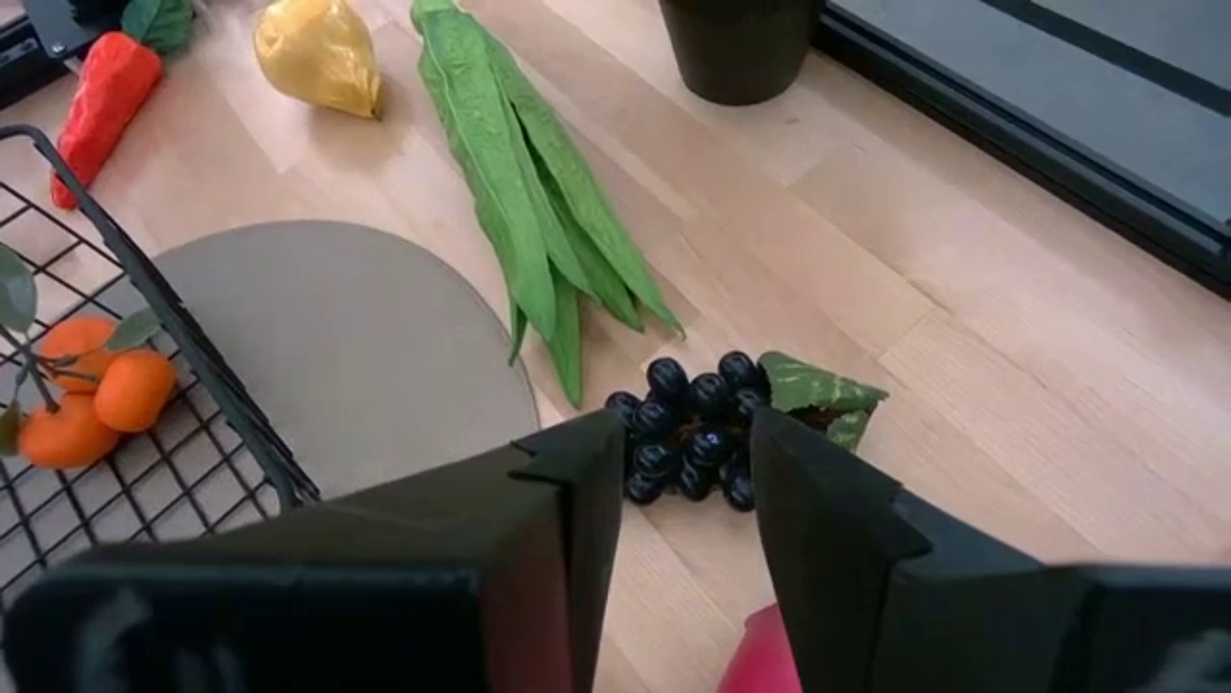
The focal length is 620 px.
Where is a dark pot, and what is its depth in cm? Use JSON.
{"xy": [741, 39], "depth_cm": 36.5}
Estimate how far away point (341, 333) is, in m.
0.376
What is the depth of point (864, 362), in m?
0.329
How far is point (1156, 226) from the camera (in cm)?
33.2
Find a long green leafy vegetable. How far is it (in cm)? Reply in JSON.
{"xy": [566, 251], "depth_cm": 33.5}
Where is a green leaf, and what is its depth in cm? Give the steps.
Position in the image: (20, 291)
Edge pixels: (18, 256), (18, 332)
Size in pixels = 332 − 256 = 76 px
True size ≈ 4.1 cm
Distance from the camera = focal length × true size / size in pixels = 620 × 4.1 / 76 = 33.4 cm
